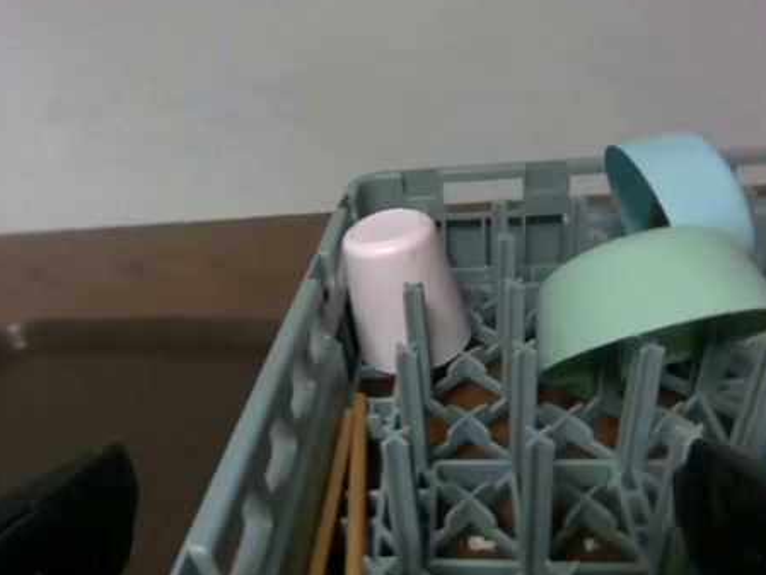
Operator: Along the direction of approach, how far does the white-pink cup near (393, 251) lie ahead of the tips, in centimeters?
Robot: 22.3 cm
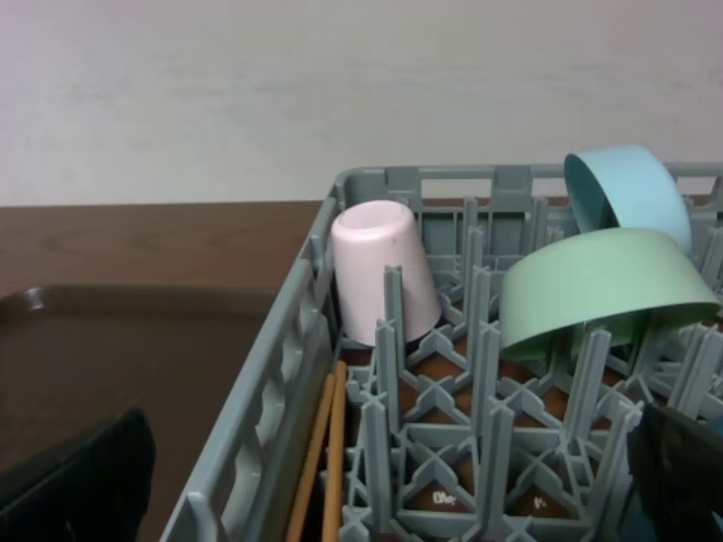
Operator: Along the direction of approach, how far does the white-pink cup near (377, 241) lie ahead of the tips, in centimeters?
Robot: 22.2 cm
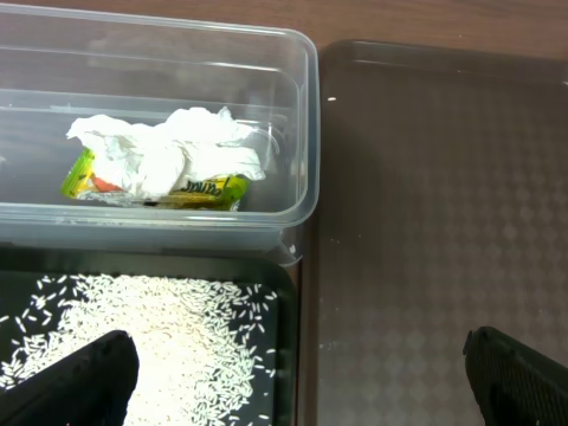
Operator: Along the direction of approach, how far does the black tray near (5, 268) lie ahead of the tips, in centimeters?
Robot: 15.4 cm
